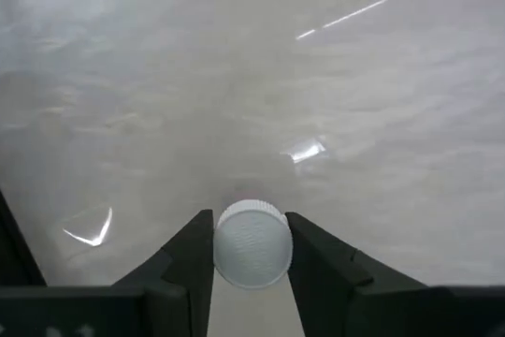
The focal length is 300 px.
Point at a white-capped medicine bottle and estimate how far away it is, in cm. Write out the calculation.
Location: (252, 245)
Opposite edges: (252, 199), (252, 288)
Span in the image = 288 - 199 = 89 px
Real span ≈ 3.1 cm
Depth = focal length · real span / span in the image = 300 · 3.1 / 89 = 10.4 cm
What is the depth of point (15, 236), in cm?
17.5
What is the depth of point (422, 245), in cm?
18.1
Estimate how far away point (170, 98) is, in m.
0.170
